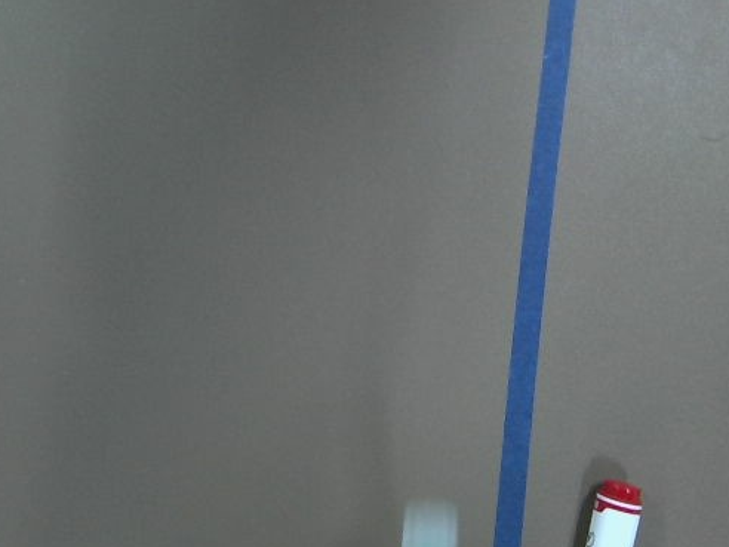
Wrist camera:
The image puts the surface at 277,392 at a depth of 262 mm.
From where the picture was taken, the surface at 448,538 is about 252 mm away.
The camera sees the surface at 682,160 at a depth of 260 mm.
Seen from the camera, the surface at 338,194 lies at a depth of 268 mm.
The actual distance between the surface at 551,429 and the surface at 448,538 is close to 56 mm.
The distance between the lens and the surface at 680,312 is 254 mm.
